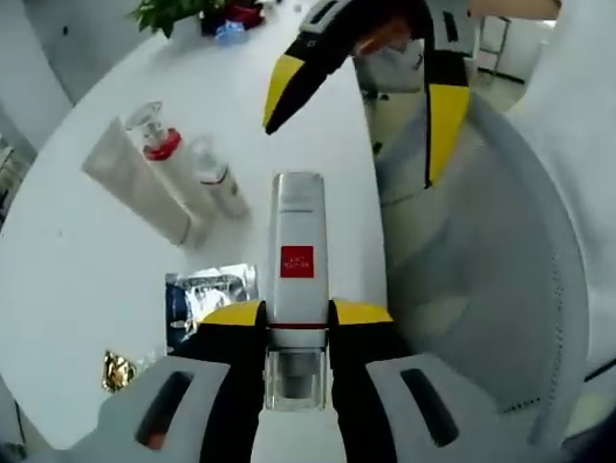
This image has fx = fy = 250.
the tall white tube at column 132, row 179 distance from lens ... 19.1 centimetres
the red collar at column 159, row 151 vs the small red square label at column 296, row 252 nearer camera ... the small red square label
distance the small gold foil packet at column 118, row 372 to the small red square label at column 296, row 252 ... 31.8 centimetres
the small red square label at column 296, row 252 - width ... 1.5 centimetres
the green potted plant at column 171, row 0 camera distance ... 62.8 centimetres
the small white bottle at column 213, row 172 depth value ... 24.1 centimetres
